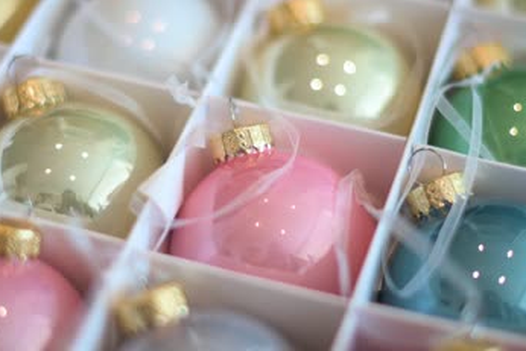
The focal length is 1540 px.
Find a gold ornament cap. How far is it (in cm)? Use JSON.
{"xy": [152, 309], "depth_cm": 44.6}
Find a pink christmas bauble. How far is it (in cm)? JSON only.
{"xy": [274, 224], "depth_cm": 46.5}
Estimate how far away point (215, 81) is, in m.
0.524
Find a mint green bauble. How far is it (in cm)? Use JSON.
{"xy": [335, 75], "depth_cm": 51.5}
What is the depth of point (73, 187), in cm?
48.2
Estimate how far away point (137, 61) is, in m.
0.539
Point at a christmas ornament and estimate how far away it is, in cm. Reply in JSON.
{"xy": [499, 266], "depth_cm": 45.4}
